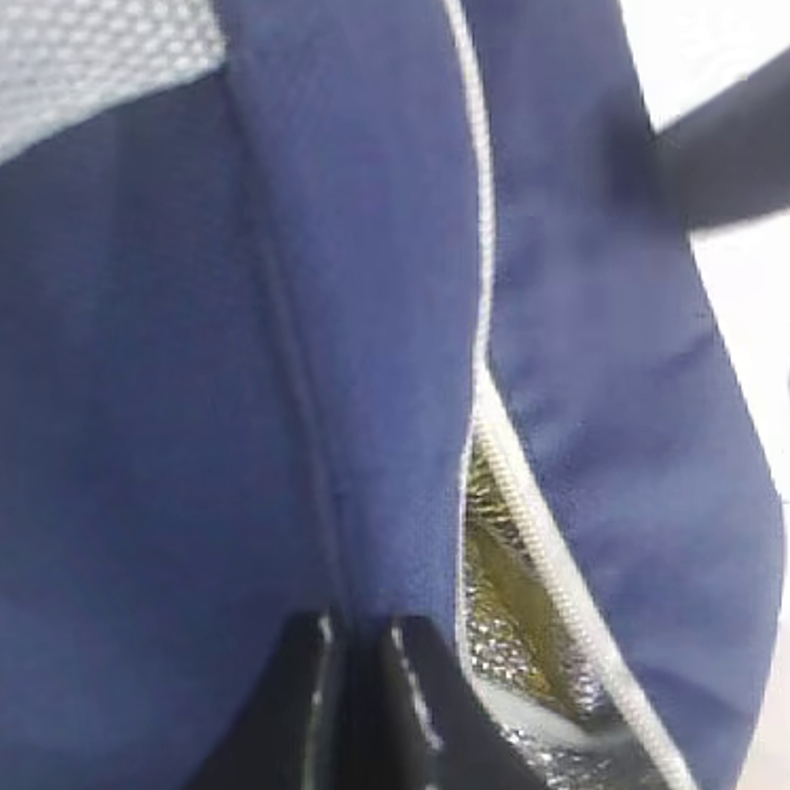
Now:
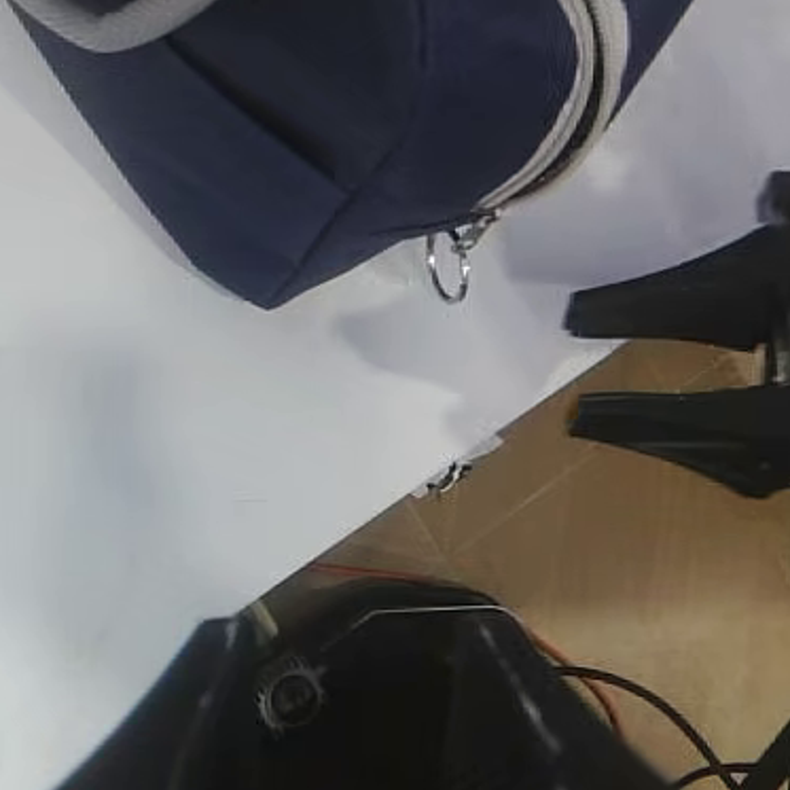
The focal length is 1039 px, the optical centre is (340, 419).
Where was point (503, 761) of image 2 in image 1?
on the gripper
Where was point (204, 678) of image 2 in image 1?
on the gripper
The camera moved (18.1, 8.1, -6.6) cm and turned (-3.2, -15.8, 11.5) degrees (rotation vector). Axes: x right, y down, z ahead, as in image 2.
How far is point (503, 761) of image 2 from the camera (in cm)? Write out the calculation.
Same point in image 1: it moves with the camera, so can't triangulate
Estimated depth ≈ 9.4 cm
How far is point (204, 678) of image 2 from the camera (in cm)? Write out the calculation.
Same point in image 1: it moves with the camera, so can't triangulate
Estimated depth ≈ 9.9 cm
